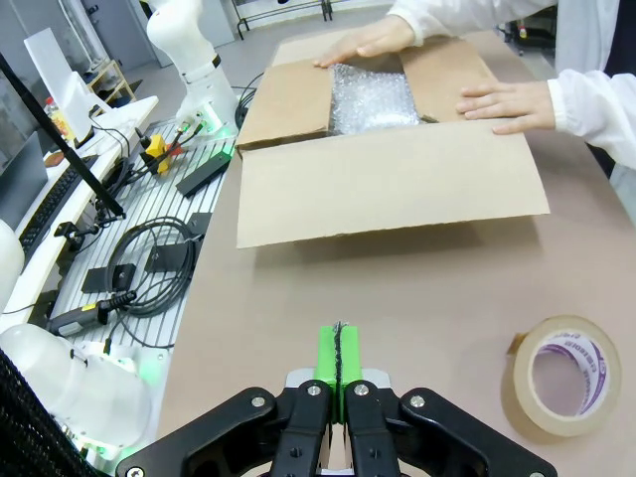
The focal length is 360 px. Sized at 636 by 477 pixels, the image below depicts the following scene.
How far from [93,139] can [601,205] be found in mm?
1388

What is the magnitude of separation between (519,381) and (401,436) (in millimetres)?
217

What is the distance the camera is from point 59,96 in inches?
29.92

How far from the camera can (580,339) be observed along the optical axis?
25.5cm

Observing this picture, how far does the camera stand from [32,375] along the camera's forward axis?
1.024ft

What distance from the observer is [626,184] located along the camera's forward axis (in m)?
0.41

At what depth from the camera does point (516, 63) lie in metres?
0.62

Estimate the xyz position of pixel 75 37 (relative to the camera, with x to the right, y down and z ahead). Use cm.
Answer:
(-240.3, -208.1, 250.0)

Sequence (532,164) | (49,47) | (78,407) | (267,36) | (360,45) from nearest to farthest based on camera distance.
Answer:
(532,164), (78,407), (360,45), (49,47), (267,36)

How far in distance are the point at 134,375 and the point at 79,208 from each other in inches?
21.86

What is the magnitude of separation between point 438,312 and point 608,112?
303mm

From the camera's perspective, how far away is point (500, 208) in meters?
0.32

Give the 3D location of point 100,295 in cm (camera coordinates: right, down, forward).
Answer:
(-47.6, 10.3, 68.2)

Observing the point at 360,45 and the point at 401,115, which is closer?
the point at 401,115

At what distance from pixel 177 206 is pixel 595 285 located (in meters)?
0.82

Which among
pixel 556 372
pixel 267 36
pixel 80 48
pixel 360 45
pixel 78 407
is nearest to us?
pixel 556 372

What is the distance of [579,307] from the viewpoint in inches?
12.24

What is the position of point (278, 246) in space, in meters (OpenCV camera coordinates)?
(-0.051, -0.002, 0.458)

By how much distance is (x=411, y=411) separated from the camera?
3.56 inches

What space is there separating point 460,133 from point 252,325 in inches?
12.52

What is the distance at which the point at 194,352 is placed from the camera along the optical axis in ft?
1.28

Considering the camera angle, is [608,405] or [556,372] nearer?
[608,405]

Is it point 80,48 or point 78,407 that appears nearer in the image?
point 78,407
